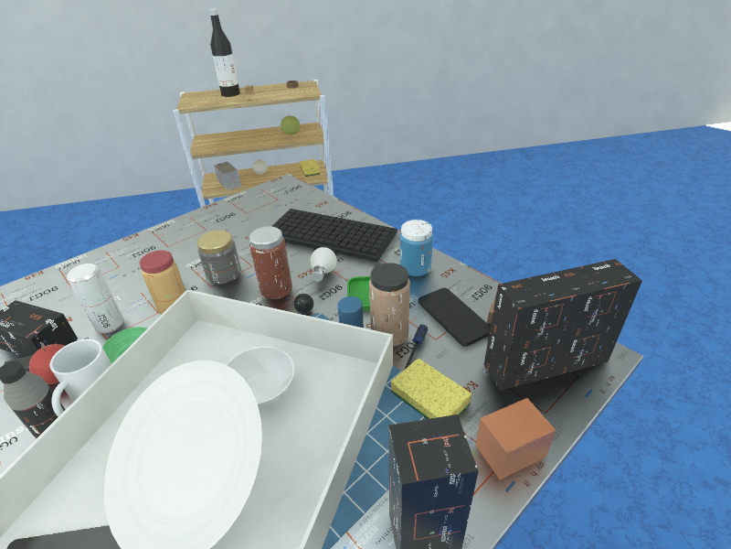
[request] what depth is the screwdriver at pixel x=418, y=340 at
[mm] No need to be exact.
[reply] 819
[request] what depth is the box at pixel x=558, y=322 at
[mm] No need to be exact.
[reply] 682
[request] what depth is the spot at x=254, y=278 at
[mm] No need to be exact.
[reply] 1007
[request] what depth is the can at pixel x=95, y=297 at
[mm] No need to be exact.
[reply] 834
[request] what depth is the block at pixel x=513, y=437 at
[mm] No need to be exact.
[reply] 604
[request] what depth is the spot at x=334, y=207 at
[mm] No need to be exact.
[reply] 1244
